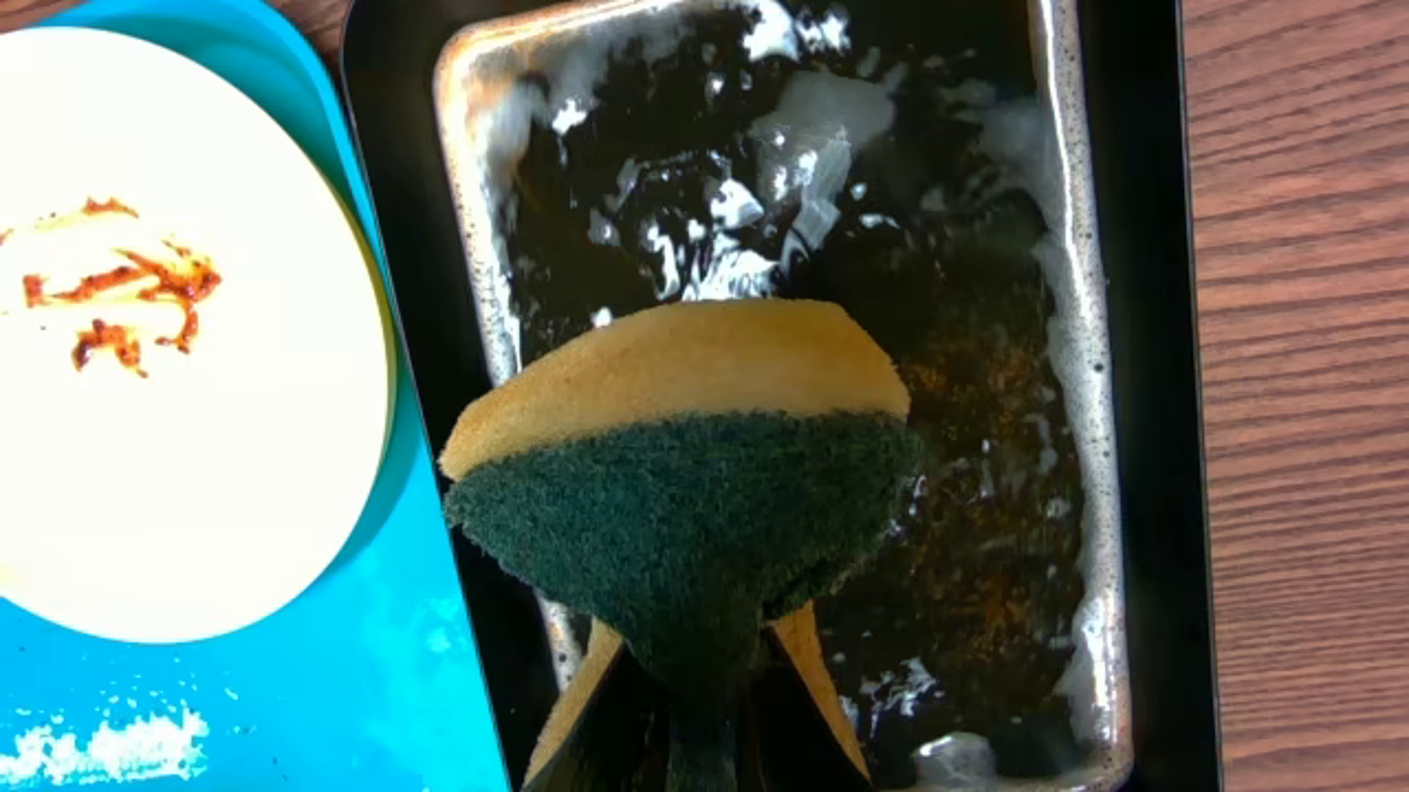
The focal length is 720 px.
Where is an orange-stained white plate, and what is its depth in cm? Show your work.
Position in the image: (188, 471)
Edge pixels: (195, 64), (195, 639)
Size in pixels = 639 - 64 = 575 px
Actual size ≈ 18.2 cm
Distance from the camera = focal length · actual size / size in pixels = 720 · 18.2 / 575 = 22.8 cm
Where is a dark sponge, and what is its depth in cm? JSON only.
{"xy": [683, 524], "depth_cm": 7.2}
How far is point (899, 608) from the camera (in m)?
0.216
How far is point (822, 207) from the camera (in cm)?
19.8
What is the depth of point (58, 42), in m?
0.200
